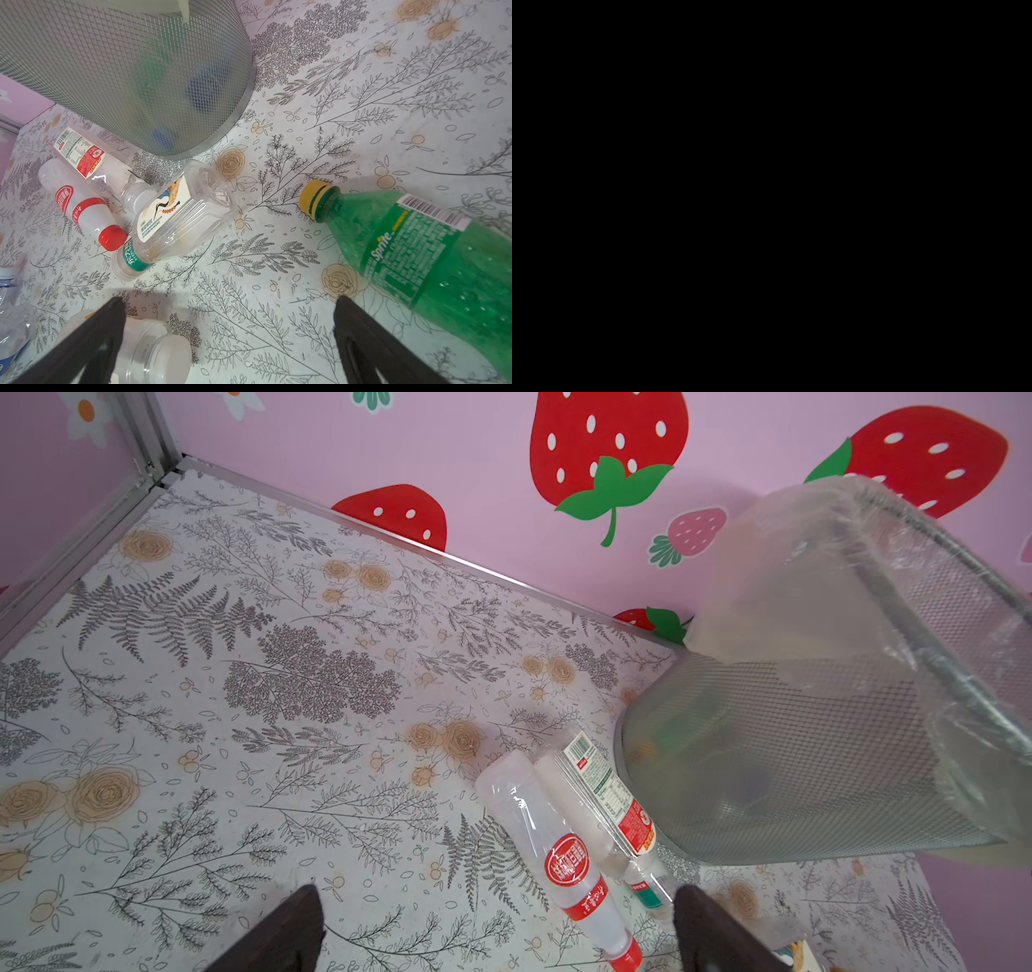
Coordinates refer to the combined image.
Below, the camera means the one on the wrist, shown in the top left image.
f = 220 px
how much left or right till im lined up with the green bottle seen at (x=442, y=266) Right: 10.9 cm.
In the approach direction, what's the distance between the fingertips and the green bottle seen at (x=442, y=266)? About 1.8 cm.
